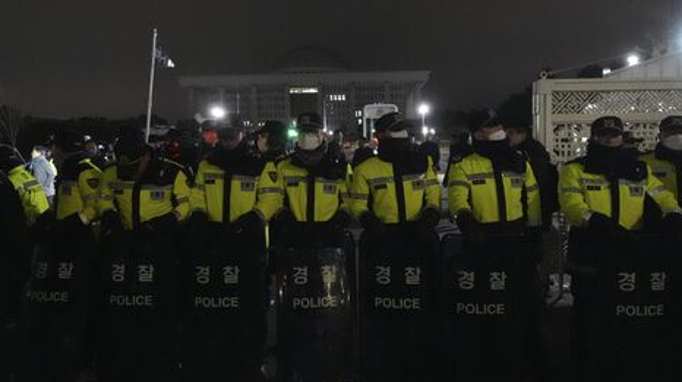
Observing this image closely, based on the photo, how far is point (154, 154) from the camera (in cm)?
595

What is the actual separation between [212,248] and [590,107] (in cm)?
559

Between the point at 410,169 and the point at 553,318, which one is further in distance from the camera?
the point at 553,318

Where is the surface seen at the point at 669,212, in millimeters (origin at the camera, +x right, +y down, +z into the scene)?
(2302, 155, 5425)

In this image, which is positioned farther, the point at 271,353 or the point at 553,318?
the point at 553,318

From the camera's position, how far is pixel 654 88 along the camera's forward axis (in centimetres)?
924

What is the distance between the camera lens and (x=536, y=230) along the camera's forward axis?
247 inches

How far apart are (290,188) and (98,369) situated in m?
2.01

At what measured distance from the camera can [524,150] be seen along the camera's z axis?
759 cm

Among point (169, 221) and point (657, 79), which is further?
point (657, 79)

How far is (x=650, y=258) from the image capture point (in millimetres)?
5209

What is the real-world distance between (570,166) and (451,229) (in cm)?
952

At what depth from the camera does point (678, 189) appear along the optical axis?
265 inches

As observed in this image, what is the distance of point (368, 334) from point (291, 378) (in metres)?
0.63

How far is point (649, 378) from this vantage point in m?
5.27

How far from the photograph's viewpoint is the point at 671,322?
531cm

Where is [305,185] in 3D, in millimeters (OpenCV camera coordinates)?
(-269, -44, 5662)

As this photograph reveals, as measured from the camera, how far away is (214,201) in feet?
19.0

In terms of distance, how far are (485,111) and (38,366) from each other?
4.02 metres

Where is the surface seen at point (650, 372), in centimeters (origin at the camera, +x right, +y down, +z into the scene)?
(211, 124, 526)

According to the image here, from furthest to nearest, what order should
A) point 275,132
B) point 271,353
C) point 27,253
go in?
point 275,132 > point 271,353 > point 27,253

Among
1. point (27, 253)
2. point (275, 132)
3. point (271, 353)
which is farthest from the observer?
point (275, 132)

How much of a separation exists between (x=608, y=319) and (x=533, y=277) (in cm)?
64
